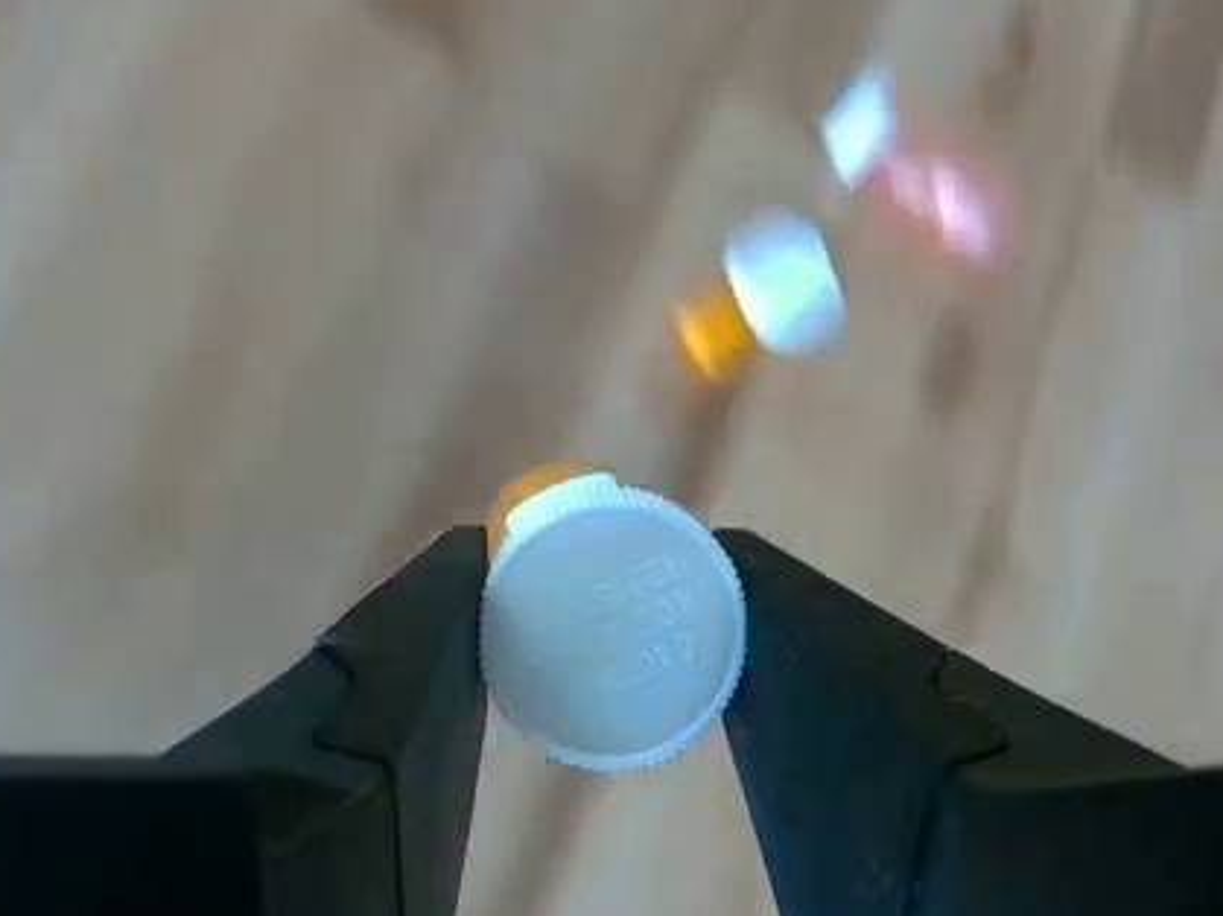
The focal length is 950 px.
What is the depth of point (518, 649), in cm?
9.3
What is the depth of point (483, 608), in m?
0.09
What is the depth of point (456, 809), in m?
0.08
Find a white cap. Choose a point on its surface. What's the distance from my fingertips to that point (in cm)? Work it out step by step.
Where the fingertips would meet: pixel (616, 576), depth ≈ 11.0 cm
White cap: pixel (617, 622), depth ≈ 9.3 cm
Forward = object depth - fingertip depth = 9.3 - 11.0 = -1.7 cm
Right of the fingertips ≈ -0.1 cm
Down from the fingertips ≈ 0.2 cm
Distance = √(forward² + right² + down²) = √((-1.7)² + (-0.1)² + 0.2²) = 1.7 cm
